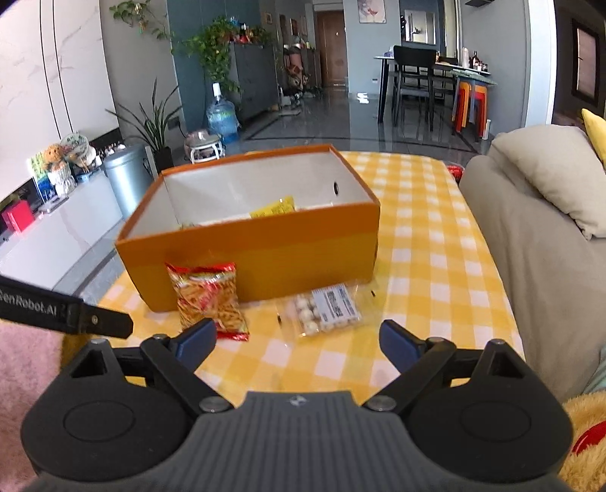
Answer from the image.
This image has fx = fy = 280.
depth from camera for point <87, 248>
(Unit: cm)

119.9 cm.

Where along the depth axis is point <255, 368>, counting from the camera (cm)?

26.8 cm.

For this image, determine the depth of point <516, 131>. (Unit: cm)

56.2 cm.

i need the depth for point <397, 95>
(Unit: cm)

242.5 cm.

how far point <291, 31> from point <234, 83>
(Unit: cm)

295.0 cm.

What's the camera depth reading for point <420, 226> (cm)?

43.5 cm.

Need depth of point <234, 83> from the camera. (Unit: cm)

231.5 cm.

